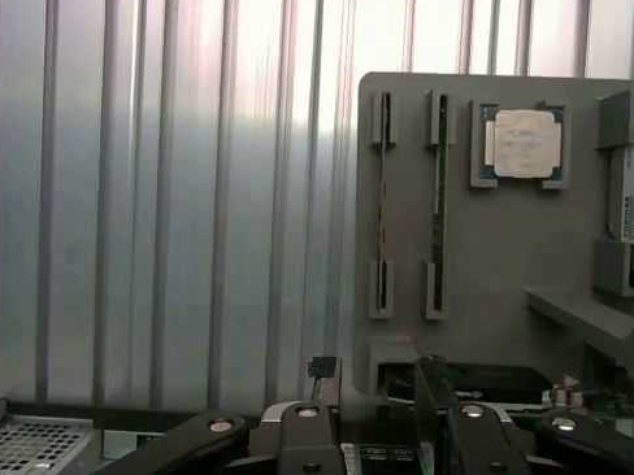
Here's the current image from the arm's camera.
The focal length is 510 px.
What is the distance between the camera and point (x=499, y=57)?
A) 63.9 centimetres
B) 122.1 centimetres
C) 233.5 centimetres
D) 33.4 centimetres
D
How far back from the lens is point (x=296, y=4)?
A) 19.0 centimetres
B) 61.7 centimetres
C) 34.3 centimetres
C
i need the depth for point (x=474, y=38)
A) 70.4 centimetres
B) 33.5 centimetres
B
